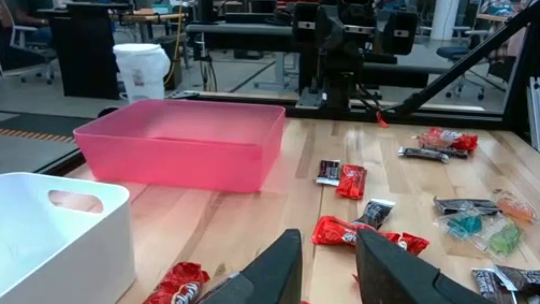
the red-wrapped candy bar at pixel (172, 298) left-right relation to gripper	Left.
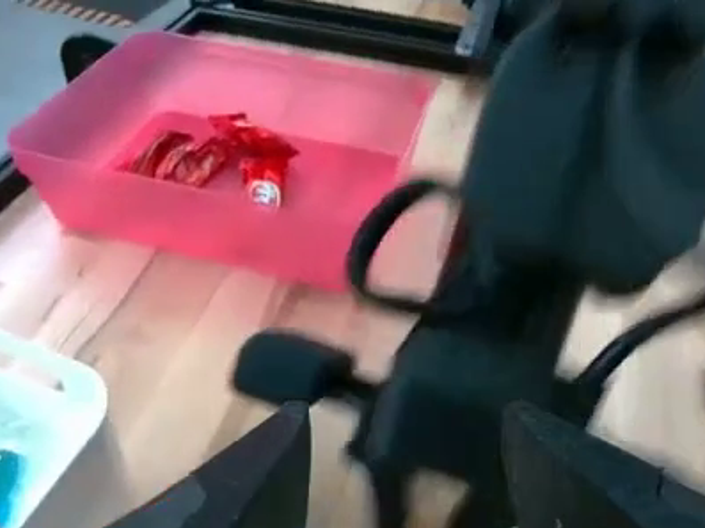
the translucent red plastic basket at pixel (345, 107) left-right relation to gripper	Left.
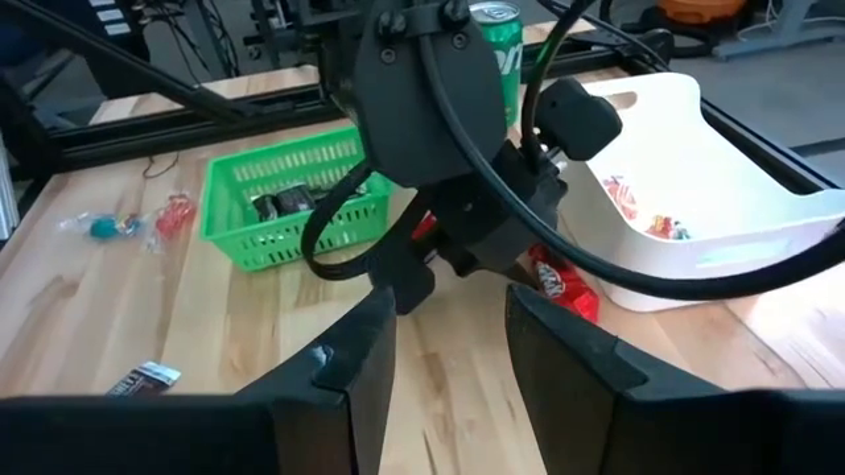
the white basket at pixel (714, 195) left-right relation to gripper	Right.
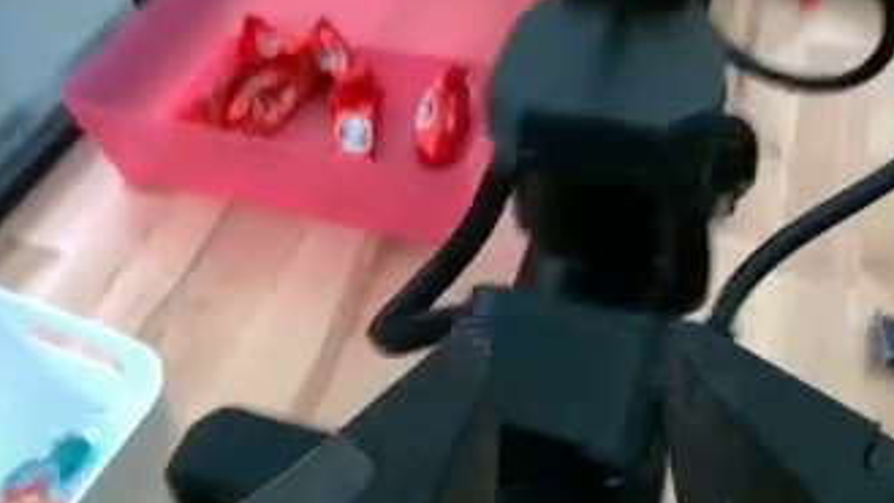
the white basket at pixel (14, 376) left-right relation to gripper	Left.
